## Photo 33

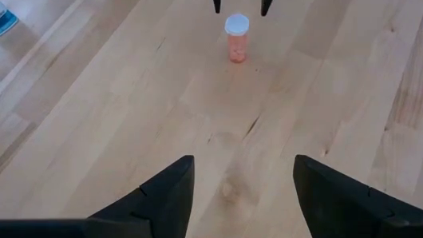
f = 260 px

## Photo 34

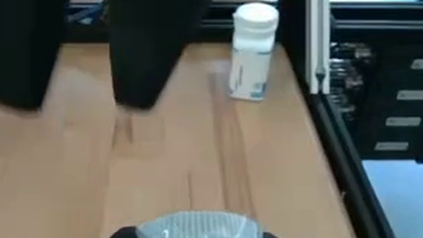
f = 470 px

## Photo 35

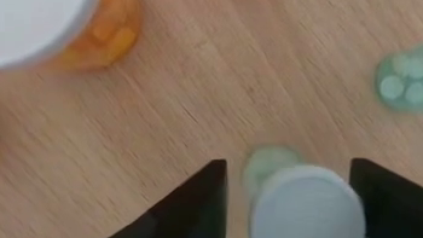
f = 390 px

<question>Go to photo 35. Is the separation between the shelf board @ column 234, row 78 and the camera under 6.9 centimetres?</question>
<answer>no</answer>
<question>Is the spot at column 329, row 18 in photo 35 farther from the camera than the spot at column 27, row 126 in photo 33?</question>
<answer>no</answer>
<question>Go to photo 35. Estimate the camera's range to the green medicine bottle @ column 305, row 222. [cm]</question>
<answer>approx. 8.3 centimetres</answer>
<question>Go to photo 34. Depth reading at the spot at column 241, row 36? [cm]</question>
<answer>approx. 45.0 centimetres</answer>
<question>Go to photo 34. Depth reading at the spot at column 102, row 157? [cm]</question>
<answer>approx. 40.0 centimetres</answer>
